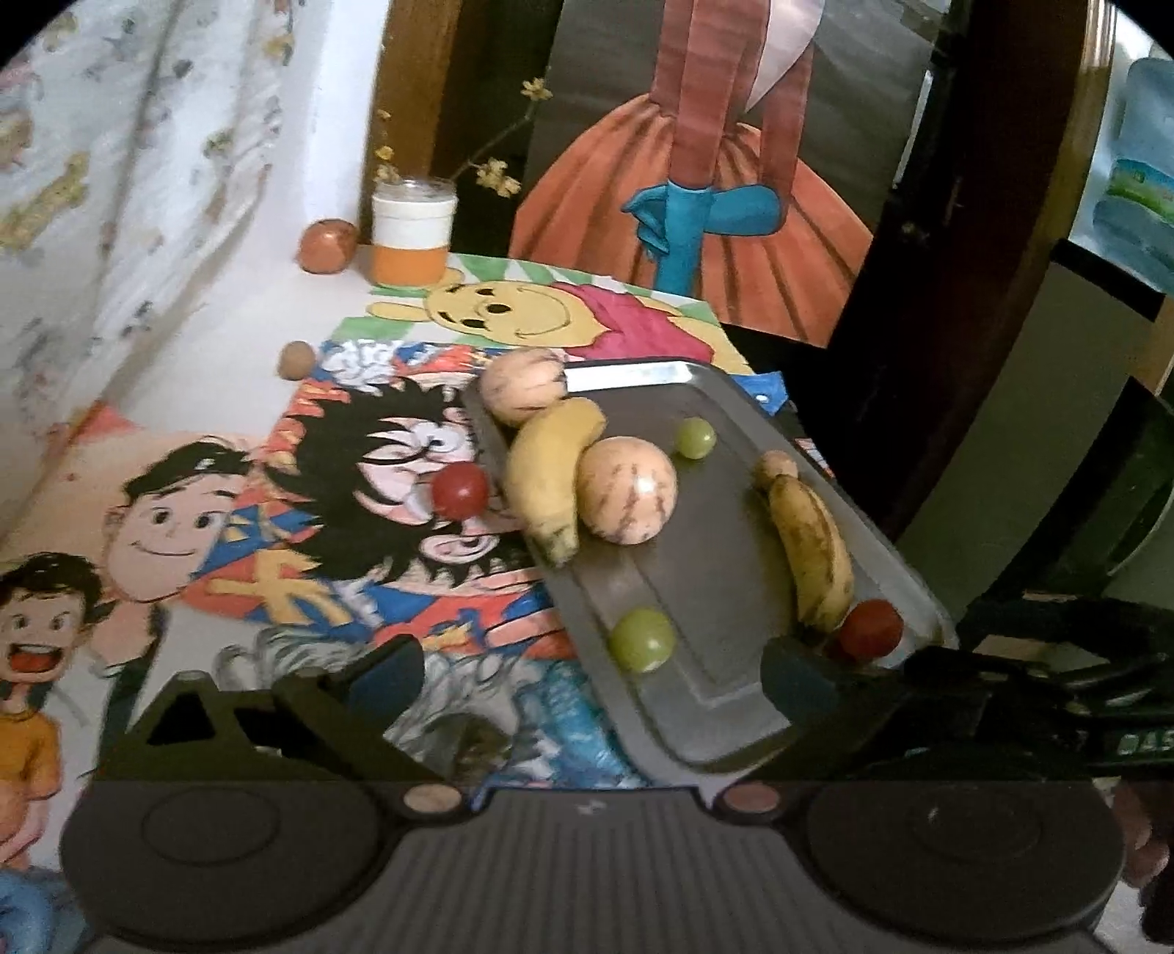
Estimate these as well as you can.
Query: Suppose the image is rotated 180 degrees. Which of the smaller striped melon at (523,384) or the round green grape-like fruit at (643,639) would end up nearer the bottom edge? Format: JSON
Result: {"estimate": "the smaller striped melon"}
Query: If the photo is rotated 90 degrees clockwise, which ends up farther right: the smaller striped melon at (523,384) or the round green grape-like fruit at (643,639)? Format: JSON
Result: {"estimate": "the smaller striped melon"}
